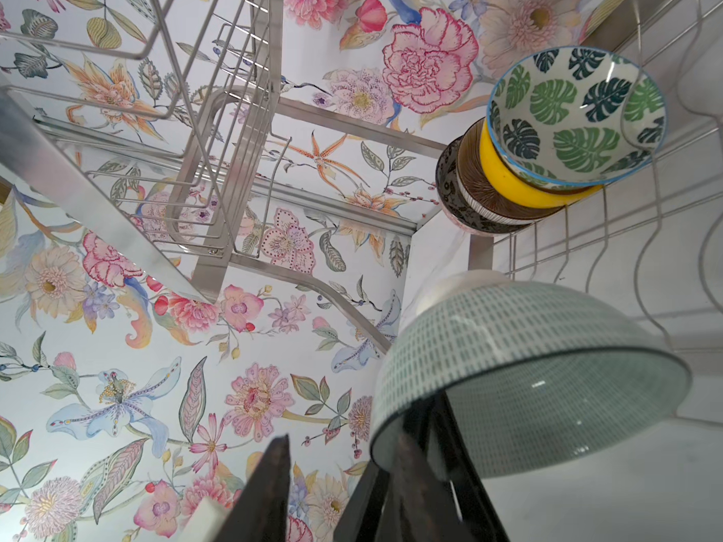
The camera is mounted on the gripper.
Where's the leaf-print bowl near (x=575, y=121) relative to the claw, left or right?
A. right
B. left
A

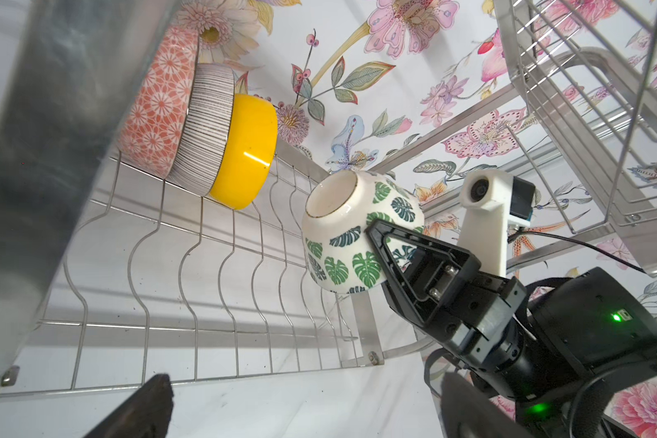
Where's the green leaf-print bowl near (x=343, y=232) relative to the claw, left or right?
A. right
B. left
A

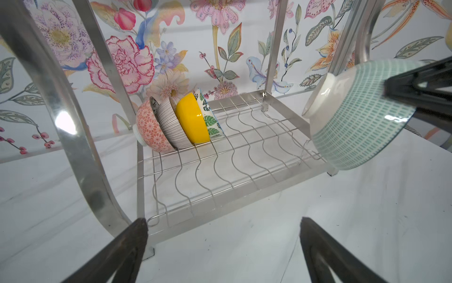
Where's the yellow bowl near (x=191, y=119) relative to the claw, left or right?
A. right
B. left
B

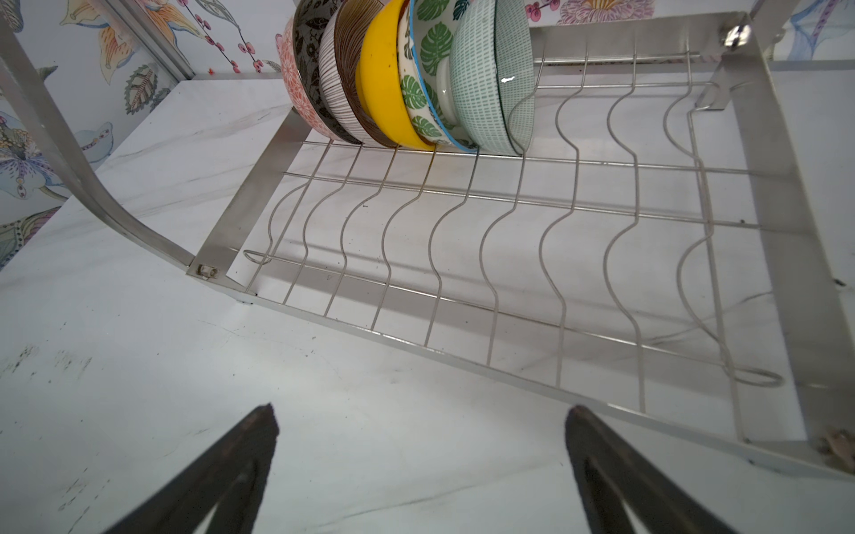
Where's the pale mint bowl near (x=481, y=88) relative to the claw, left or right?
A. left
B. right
B

